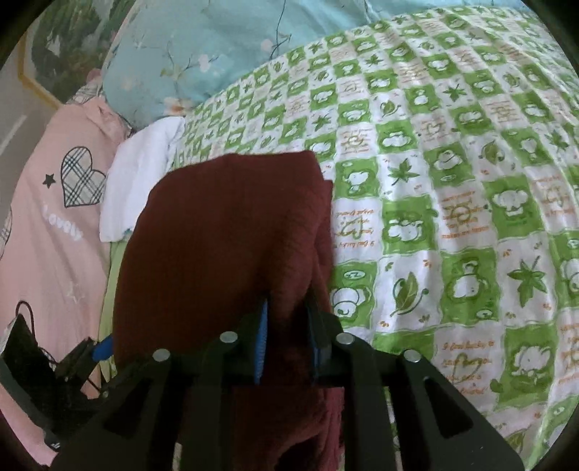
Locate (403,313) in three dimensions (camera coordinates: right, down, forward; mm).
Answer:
(70, 45, 117)

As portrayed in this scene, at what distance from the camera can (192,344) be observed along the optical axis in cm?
11.6

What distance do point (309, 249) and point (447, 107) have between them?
7.91 inches

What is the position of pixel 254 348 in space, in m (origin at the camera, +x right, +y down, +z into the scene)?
(-0.012, 0.040, 0.074)

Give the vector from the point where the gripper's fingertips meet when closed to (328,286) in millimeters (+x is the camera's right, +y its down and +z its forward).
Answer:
(27, -5, 19)

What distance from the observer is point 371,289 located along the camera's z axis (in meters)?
0.135

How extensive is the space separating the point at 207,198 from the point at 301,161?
8.4cm

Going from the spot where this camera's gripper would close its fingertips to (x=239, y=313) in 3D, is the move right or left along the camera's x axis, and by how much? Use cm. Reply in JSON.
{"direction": "left", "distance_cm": 2.7}

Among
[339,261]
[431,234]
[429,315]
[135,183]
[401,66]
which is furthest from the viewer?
[135,183]

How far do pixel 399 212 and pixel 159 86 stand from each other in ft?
2.028

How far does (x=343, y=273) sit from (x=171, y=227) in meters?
0.144

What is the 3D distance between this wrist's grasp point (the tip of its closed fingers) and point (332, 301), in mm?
35

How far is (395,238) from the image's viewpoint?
0.141m

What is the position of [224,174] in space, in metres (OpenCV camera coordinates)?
(-0.057, -0.059, 0.190)

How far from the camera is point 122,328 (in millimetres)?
140

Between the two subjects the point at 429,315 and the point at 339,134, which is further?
the point at 339,134

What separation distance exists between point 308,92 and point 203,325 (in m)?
0.306

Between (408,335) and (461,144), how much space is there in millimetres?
155

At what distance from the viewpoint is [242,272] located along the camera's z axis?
0.422 feet

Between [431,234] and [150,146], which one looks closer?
[431,234]

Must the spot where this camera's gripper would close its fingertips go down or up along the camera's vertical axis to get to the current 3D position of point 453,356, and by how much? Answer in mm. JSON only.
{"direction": "down", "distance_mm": 27}

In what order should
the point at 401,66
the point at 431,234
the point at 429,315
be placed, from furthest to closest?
the point at 401,66 → the point at 431,234 → the point at 429,315

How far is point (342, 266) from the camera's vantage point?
0.153 meters

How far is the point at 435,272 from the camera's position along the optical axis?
0.374ft

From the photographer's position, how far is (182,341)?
0.119m

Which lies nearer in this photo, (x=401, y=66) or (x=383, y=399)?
(x=383, y=399)

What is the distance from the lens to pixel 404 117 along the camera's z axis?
180 millimetres
